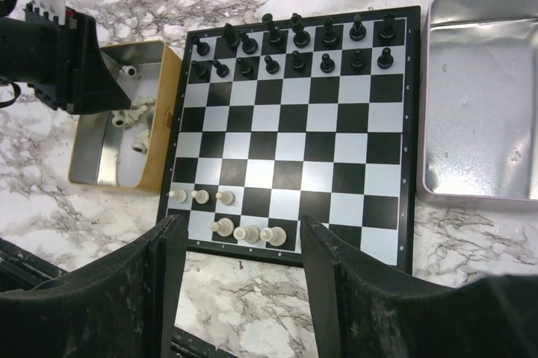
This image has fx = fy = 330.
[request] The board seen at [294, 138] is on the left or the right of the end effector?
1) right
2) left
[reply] 1) right
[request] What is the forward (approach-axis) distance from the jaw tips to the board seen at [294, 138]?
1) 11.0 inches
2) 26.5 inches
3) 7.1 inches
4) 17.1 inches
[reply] 3) 7.1 inches
